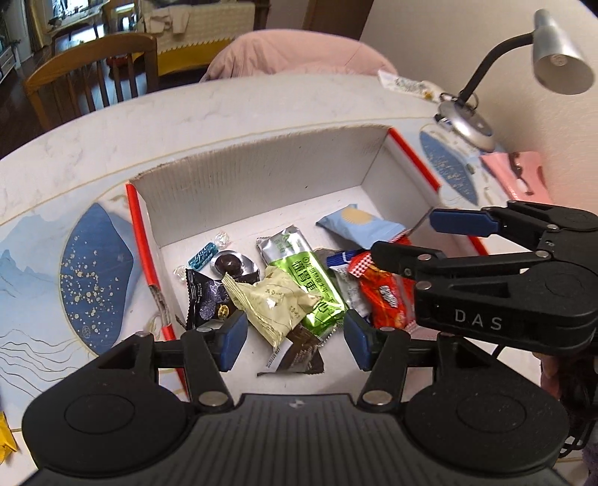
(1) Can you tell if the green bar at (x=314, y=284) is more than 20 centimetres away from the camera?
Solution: Yes
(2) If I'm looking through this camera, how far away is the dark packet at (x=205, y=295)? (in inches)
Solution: 9 inches
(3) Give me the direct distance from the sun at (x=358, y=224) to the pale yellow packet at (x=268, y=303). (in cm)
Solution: 14 centimetres
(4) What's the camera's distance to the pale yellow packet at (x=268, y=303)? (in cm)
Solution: 21 centimetres
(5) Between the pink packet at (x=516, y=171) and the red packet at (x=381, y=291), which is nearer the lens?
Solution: The red packet
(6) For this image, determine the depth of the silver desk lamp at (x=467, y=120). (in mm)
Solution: 531 millimetres
